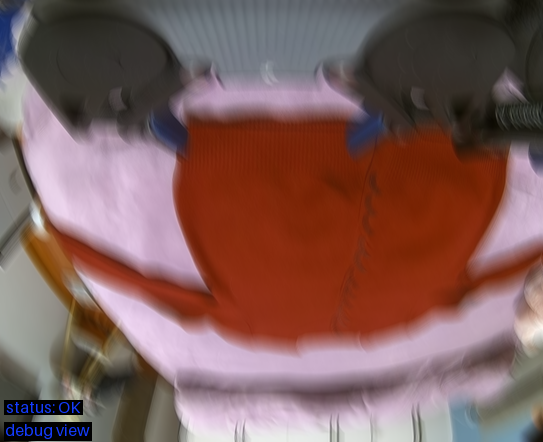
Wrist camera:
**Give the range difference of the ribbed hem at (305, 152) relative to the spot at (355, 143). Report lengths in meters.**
0.173

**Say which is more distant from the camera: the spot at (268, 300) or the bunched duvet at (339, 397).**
bunched duvet at (339, 397)

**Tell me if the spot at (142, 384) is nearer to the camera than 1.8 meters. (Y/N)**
N

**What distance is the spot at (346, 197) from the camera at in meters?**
0.310

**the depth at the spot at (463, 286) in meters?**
0.405

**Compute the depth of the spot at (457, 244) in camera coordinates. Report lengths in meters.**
0.334

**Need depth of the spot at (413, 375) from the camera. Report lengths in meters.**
0.754

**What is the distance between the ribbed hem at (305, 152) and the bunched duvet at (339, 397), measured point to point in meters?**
0.941

